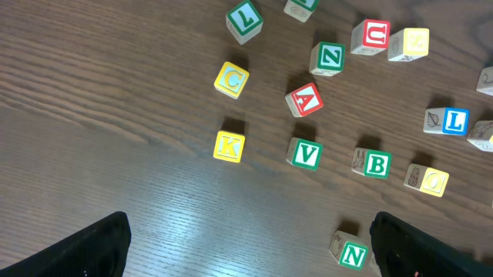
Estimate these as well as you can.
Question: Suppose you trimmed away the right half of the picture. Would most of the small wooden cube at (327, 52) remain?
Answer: no

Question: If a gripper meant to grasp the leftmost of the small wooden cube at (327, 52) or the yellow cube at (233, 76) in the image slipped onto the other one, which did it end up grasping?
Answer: the small wooden cube

